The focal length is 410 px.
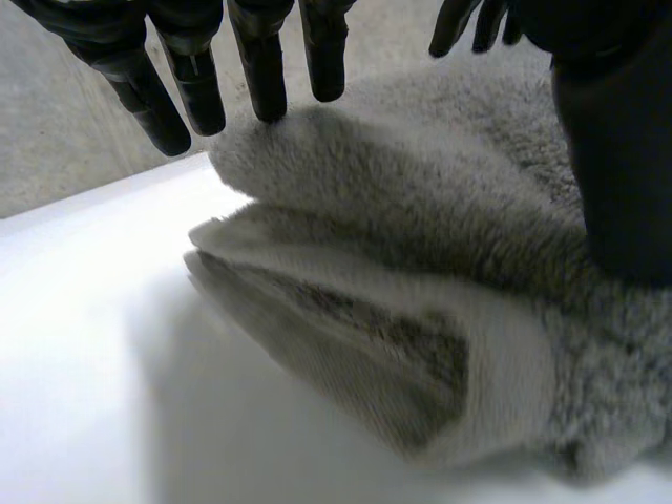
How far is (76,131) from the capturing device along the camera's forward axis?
0.55 meters

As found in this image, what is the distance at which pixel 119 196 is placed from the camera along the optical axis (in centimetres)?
48.1

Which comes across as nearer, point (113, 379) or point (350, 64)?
point (113, 379)

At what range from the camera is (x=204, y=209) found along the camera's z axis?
14.35 inches

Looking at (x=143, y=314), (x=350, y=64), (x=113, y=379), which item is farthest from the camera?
(x=350, y=64)

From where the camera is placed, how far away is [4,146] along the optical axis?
514 mm

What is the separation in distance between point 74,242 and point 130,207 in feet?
0.23

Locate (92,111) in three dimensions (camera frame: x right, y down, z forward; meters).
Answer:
(-0.333, -0.196, 0.557)

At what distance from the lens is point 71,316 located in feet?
0.81

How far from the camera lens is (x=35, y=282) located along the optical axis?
11.90 inches

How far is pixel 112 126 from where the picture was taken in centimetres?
57.5

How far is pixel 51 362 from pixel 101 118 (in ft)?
1.53

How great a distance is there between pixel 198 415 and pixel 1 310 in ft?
0.66

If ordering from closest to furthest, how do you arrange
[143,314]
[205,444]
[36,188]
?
[205,444], [143,314], [36,188]

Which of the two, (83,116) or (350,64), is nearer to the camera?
(83,116)

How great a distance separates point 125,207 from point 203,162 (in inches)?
6.41

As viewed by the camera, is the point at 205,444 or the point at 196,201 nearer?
the point at 205,444

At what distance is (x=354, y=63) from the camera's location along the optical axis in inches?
30.36

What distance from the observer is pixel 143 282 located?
0.875 feet

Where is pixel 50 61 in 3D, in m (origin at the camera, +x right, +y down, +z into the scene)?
(-0.363, -0.247, 0.519)

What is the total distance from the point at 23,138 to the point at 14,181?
57mm

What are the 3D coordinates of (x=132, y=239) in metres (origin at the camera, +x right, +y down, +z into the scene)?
(-0.167, -0.013, 0.335)

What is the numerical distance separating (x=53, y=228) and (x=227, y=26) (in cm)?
40.0
